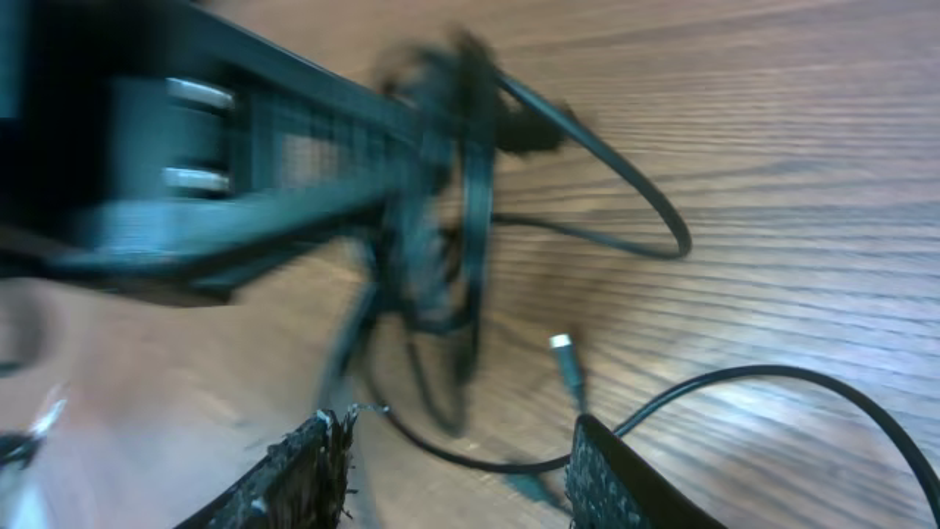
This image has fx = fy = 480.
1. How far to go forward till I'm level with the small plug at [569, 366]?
15.3 centimetres.
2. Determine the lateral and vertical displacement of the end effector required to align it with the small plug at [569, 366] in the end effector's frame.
Right by 5.8 centimetres; down by 9.7 centimetres.
